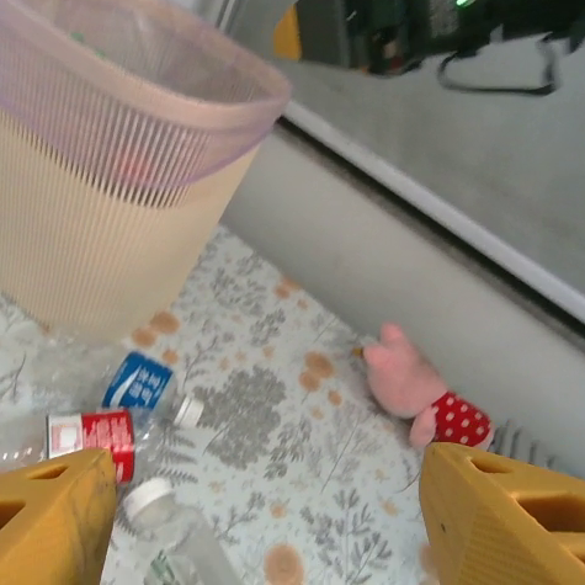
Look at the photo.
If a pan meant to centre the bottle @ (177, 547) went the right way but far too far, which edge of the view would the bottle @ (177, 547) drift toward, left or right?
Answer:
right
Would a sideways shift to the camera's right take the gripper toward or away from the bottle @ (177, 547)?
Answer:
away from
